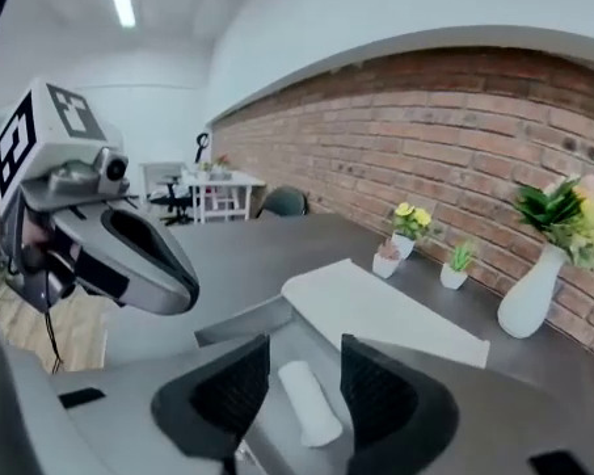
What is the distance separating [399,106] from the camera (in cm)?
56.2

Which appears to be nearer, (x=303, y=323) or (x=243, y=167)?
(x=303, y=323)

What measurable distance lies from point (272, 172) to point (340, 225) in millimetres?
820

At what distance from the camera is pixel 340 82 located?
0.75 metres

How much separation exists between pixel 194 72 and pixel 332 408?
3.85m

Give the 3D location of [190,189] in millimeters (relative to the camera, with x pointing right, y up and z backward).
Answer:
(-968, 432, -1670)

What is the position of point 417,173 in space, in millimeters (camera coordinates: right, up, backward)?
(388, 207, -559)

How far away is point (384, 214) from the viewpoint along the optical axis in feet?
2.25

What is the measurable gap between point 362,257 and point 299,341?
0.33 m

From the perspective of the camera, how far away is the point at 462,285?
41.8 cm

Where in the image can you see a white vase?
(527, 291)

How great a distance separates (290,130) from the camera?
1120 millimetres

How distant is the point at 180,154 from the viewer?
2706 millimetres

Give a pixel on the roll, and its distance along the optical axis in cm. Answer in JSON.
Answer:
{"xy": [310, 404], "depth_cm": 16.3}

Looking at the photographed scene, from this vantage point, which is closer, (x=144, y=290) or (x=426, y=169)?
(x=144, y=290)

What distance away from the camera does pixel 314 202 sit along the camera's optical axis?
102.3 cm

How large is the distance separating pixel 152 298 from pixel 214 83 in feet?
10.09

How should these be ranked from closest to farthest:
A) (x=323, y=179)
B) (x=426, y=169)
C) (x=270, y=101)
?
(x=426, y=169), (x=323, y=179), (x=270, y=101)

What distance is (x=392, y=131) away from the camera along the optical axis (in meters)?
0.60
